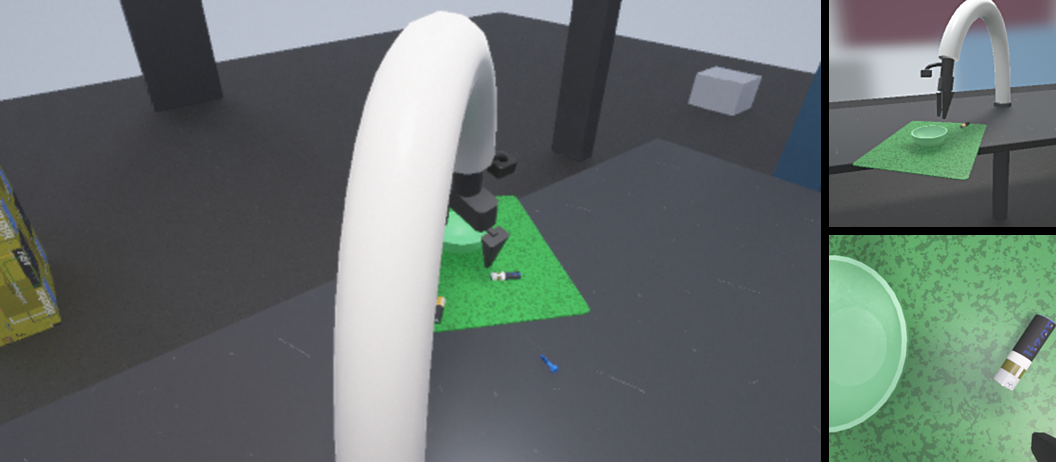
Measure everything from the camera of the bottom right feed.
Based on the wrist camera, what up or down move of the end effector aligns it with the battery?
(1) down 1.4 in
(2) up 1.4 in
2
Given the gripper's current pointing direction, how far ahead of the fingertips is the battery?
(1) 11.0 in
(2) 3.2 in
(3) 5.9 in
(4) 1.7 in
4
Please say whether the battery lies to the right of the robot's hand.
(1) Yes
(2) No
1
